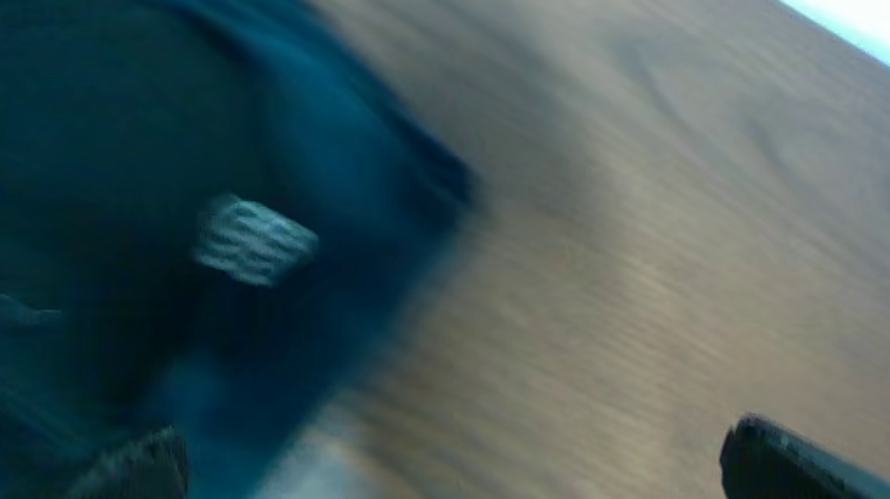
Q1. Looking at the gripper, is the garment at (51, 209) off to its left or its right?
A1. Left.

Q2. fingertips to the garment, forward component along the approach axis only?
A2. Around 12.8cm.

